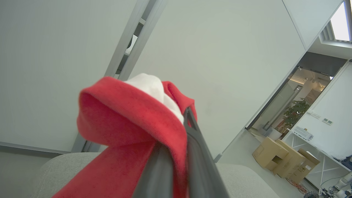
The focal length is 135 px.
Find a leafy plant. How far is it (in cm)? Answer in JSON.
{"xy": [298, 109], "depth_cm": 363.3}
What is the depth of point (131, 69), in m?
0.572
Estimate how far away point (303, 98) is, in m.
3.579
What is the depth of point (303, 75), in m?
3.610
